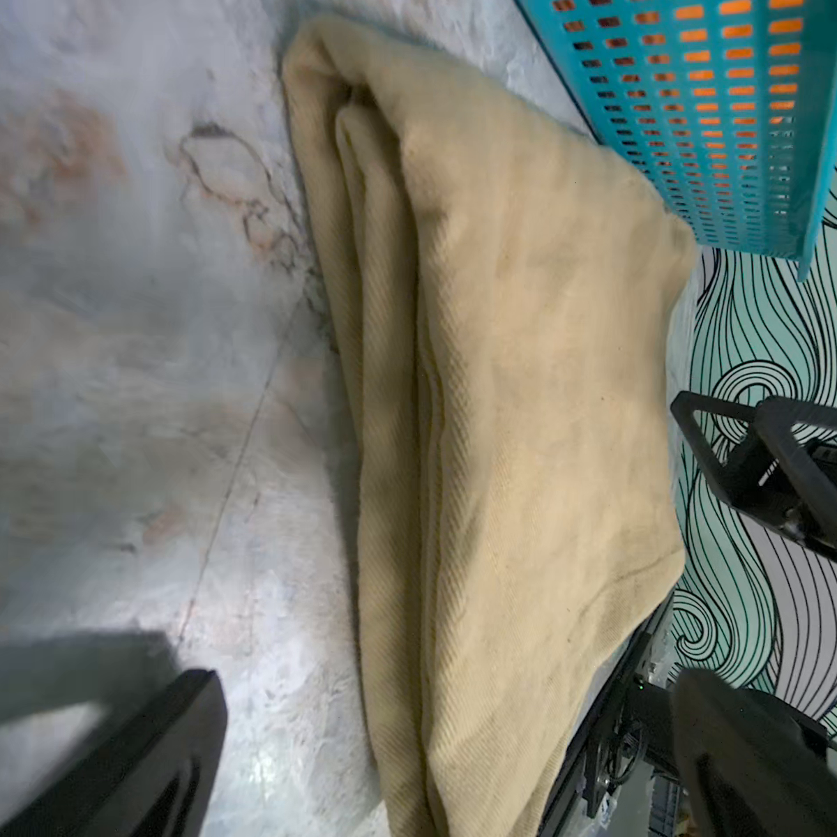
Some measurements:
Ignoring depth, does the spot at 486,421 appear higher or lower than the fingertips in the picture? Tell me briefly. The spot at 486,421 is higher in the picture.
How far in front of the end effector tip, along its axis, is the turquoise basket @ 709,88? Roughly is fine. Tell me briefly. The approach depth from the fingertips to the turquoise basket @ 709,88 is about 16 centimetres.
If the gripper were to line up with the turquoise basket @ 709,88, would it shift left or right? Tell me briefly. To center on the turquoise basket @ 709,88, the arm must translate right.
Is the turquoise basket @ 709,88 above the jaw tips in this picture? Yes.
